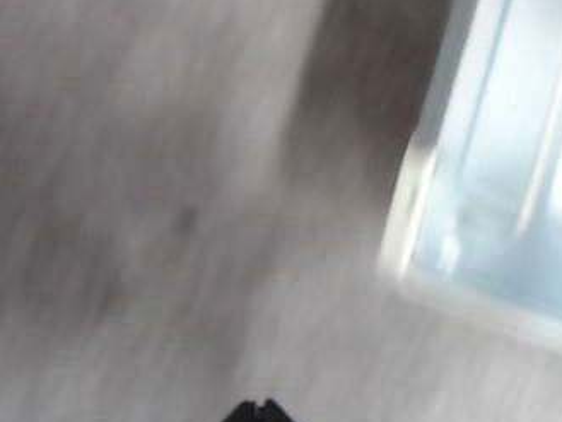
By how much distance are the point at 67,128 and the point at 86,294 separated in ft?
0.10

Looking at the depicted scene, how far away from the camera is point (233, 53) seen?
0.16 metres

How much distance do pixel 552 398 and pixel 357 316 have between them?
80 millimetres

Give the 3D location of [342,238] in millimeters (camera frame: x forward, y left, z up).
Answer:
(178, -14, -6)

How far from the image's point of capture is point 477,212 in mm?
141

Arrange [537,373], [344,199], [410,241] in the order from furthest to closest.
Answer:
[537,373] → [344,199] → [410,241]

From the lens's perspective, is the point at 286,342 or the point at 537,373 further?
the point at 537,373

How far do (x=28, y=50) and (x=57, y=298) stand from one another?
0.04m

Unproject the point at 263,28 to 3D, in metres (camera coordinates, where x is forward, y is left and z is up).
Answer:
(0.163, 0.004, 0.037)

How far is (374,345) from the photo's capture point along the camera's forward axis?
186 millimetres

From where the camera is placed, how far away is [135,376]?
0.495ft

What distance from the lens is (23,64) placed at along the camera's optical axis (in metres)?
0.14

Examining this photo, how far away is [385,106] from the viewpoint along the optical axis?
0.18m

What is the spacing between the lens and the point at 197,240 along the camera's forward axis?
6.18 inches

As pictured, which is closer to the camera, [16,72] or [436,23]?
[16,72]

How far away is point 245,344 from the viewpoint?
16.5 cm

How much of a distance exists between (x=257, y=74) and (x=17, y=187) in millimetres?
55
